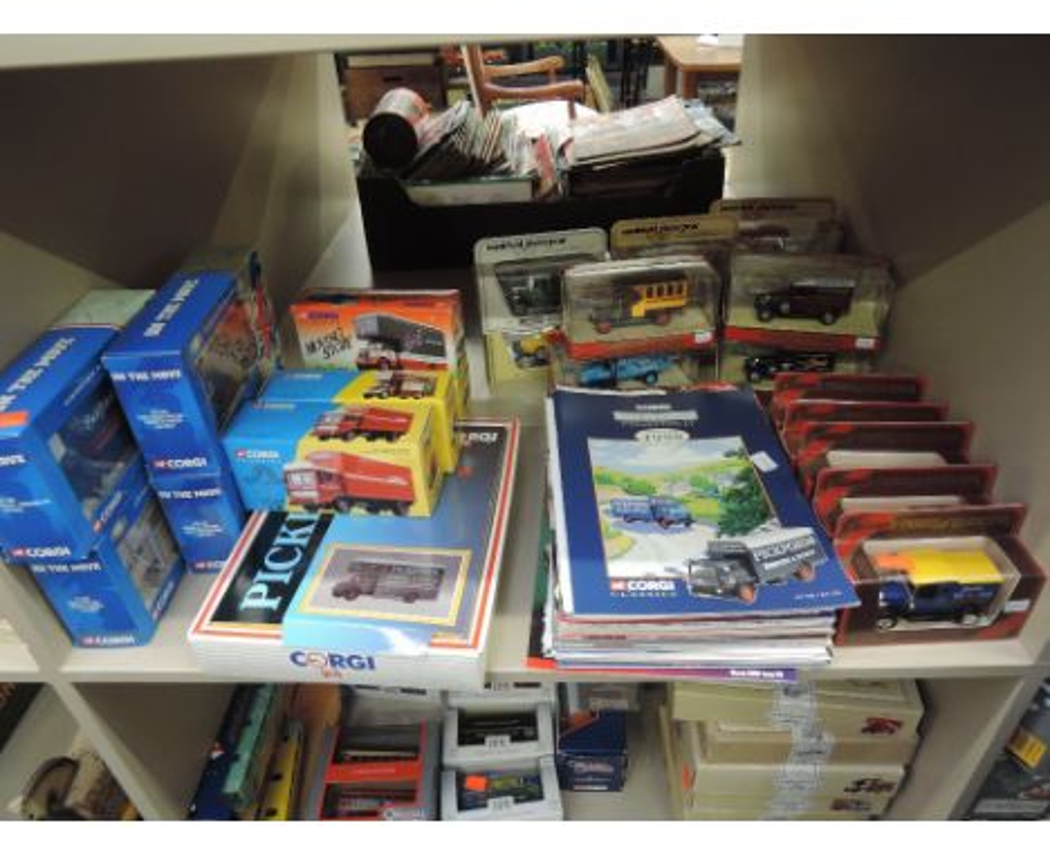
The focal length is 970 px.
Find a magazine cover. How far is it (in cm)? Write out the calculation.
Location: (683, 510)
Edges: (553, 447), (853, 595)
Size in the image = sqrt((853 - 553)**2 + (595 - 447)**2) = 335 px
Actual size ~ 23.7 cm
Distance from the camera = focal length * actual size / size in the image = 970 * 23.7 / 335 = 68.6 cm
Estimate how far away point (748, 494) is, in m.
0.70
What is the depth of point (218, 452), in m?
0.69
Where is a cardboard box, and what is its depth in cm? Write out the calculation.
Location: (355, 631)
Edges: (198, 658), (505, 528)
Size in the image = sqrt((505 - 198)**2 + (658 - 528)**2) = 333 px
Actual size ~ 22.6 cm
Distance from the camera = focal length * actual size / size in the image = 970 * 22.6 / 333 = 65.8 cm
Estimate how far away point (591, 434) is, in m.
0.77
